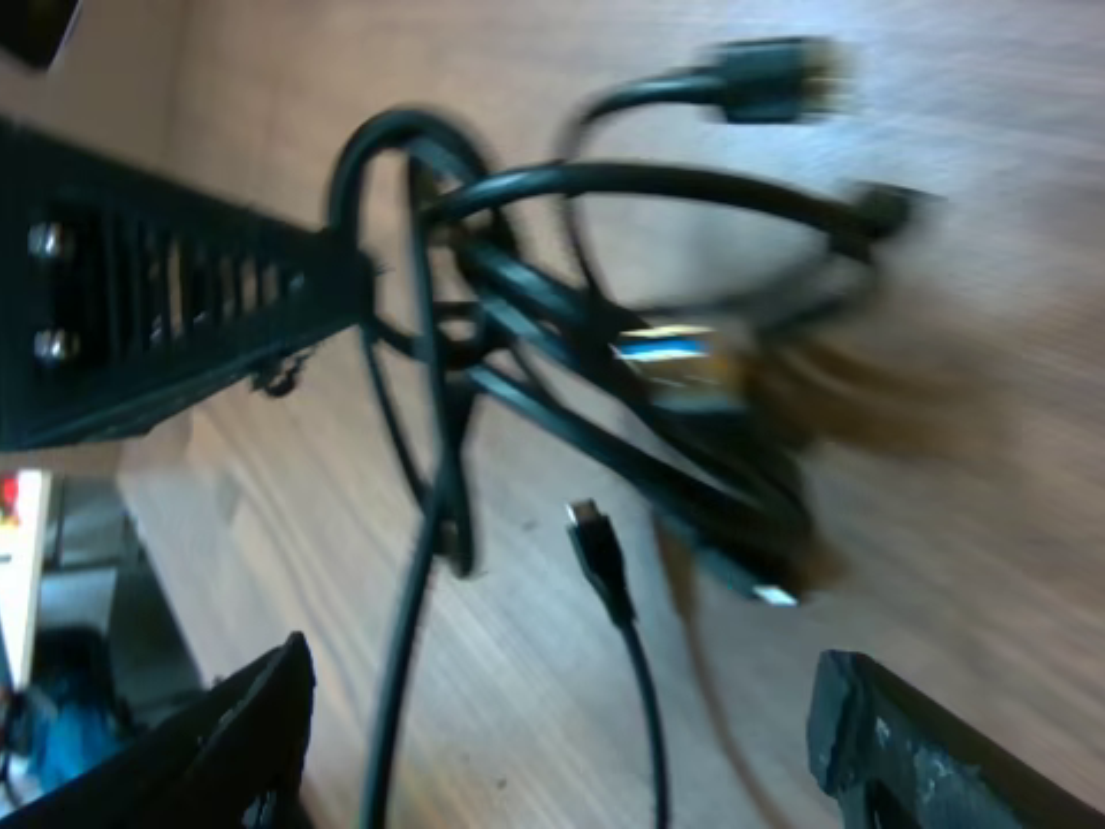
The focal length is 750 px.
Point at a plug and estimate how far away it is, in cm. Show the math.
Location: (592, 533)
Edges: (581, 503), (625, 624)
Size in pixels = sqrt((625 - 581)**2 + (624 - 503)**2) = 129 px
Physical size ~ 4.6 cm
Depth = focal length * physical size / size in pixels = 750 * 4.6 / 129 = 26.7 cm
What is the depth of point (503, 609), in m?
0.326
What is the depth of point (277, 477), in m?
0.503
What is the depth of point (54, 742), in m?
2.006
